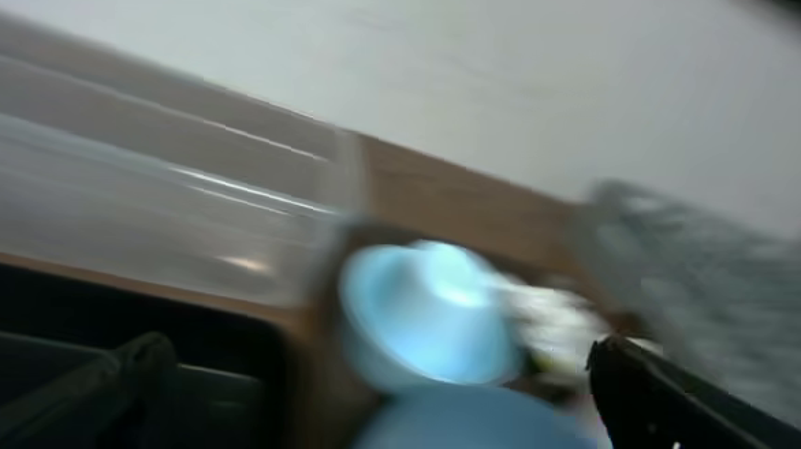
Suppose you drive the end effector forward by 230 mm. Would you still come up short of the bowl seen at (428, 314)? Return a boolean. False
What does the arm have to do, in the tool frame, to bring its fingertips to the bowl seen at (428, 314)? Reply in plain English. Go 29 mm right, 107 mm down and 143 mm forward.
